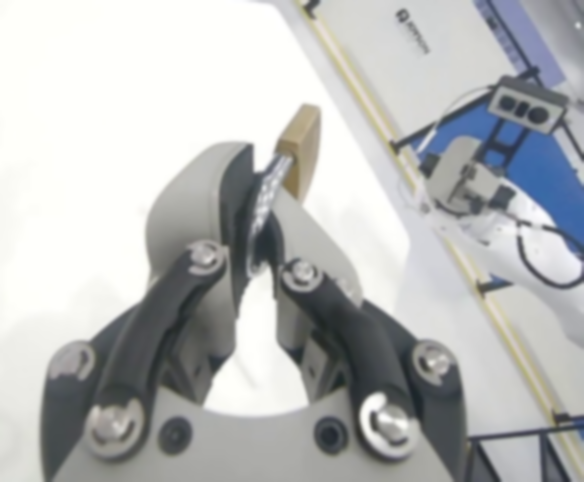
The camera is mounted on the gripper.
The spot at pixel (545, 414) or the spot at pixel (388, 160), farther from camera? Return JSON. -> {"answer": "spot at pixel (545, 414)"}
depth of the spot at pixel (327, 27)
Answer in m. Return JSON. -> {"answer_m": 2.96}
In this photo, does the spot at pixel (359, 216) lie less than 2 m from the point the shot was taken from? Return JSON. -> {"answer": true}
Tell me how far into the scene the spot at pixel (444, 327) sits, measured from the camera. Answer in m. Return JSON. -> {"answer_m": 2.66}
